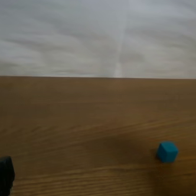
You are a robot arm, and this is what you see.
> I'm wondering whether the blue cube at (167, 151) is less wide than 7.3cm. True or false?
true
